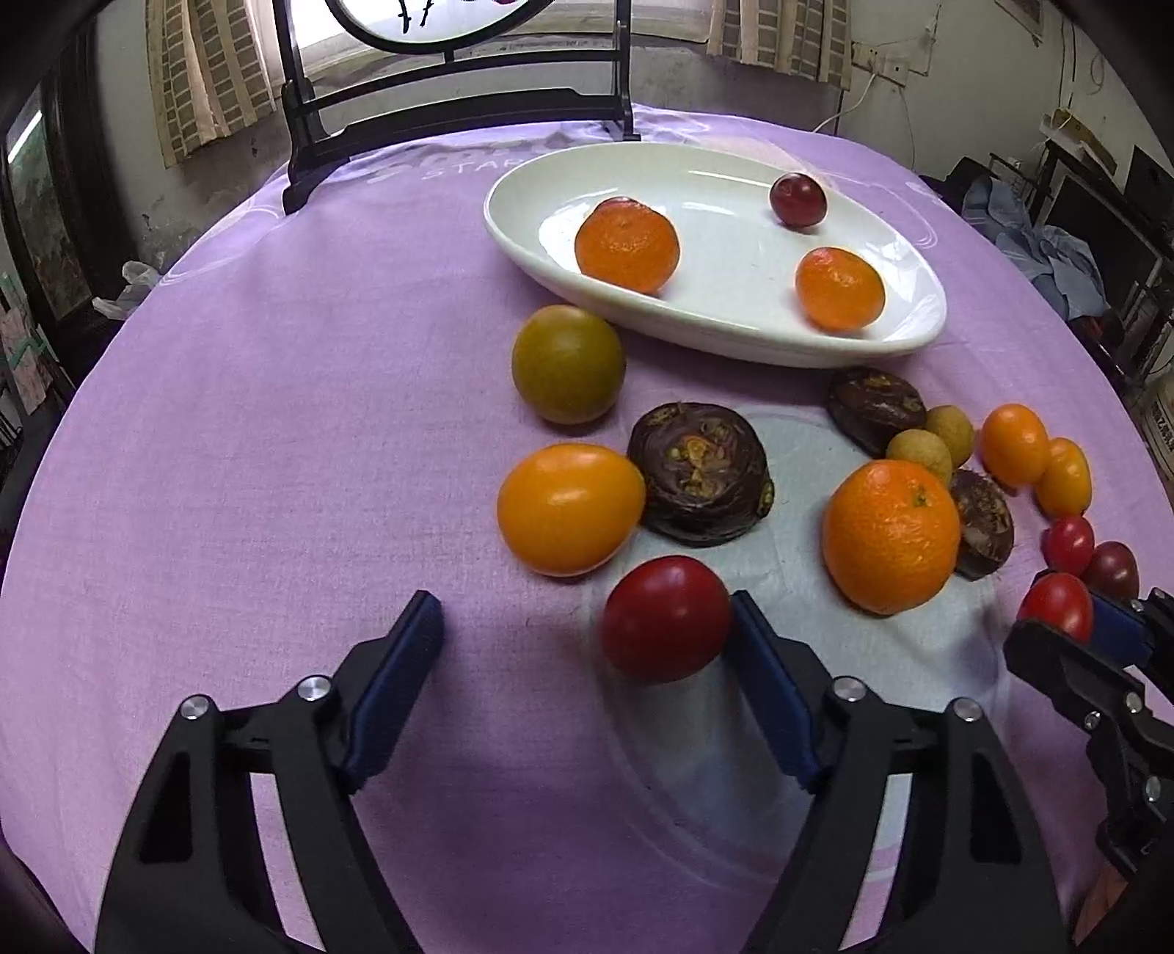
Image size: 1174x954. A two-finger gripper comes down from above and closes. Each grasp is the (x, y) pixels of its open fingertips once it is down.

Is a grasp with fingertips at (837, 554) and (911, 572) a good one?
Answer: No

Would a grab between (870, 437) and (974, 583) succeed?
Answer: No

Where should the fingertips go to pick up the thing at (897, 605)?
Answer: [[814, 470], [928, 639]]

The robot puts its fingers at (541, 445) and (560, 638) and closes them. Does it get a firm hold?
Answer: Yes

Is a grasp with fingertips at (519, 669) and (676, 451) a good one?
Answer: No

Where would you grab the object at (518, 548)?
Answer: [[429, 529], [717, 536]]

